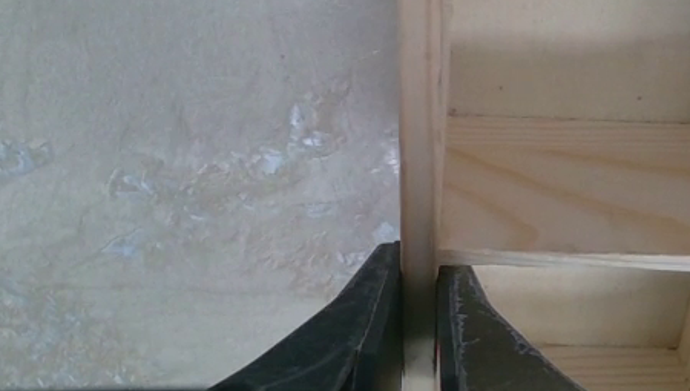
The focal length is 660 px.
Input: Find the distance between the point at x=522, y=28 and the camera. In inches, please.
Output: Around 5.8 in
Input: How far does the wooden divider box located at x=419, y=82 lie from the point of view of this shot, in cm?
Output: Around 9.8 cm
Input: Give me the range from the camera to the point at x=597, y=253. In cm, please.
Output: Around 12.0 cm
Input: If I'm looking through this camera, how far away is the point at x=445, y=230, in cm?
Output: Around 12.9 cm
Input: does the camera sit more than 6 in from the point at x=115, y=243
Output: Yes
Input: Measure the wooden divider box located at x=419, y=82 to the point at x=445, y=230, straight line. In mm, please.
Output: Around 39 mm
